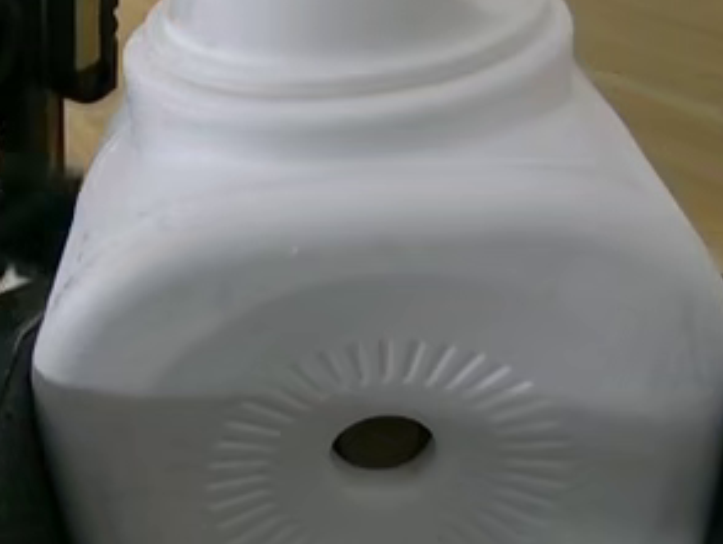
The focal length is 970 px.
Operator: distance from camera to pixel [345, 328], in cm? Just the number.
Robot: 7.2
Operator: How far from the camera would you say pixel [461, 50] is, in cm? Just the number.
Robot: 7.3
Operator: Has pixel [463, 397] got more than 19 centimetres of space between it and the camera? Reply YES or NO.
Robot: NO.
Operator: Is pixel [72, 272] more distant from the camera than 5 centimetres? Reply YES or NO.
Robot: YES.
Operator: Is pixel [623, 481] more than 20 centimetres from where the picture was taken? Reply YES or NO.
Robot: NO.
